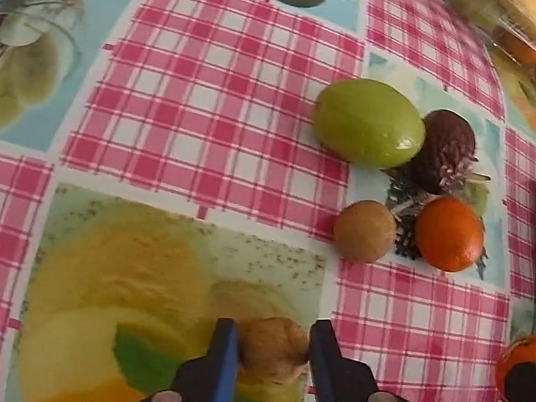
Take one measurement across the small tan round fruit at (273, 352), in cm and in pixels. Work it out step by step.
True span ~ 2.3 cm
Edges: (272, 317), (275, 384)
Apparent span = sqrt((275 - 272)**2 + (384 - 317)**2) = 67 px
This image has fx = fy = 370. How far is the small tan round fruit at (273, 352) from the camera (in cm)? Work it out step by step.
Depth = focal length * true span / apparent span = 370 * 2.3 / 67 = 12.7 cm
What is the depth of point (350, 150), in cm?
15.2
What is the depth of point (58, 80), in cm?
13.4
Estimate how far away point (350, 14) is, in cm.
19.7
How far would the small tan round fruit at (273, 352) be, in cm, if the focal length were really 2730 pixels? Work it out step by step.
Depth = focal length * true span / apparent span = 2730 * 2.3 / 67 = 93.7 cm
